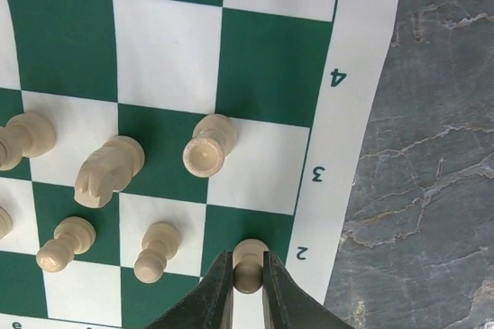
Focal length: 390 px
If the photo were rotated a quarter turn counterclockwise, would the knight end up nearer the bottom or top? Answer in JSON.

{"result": "bottom"}

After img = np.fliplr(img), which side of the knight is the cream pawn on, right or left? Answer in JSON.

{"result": "left"}

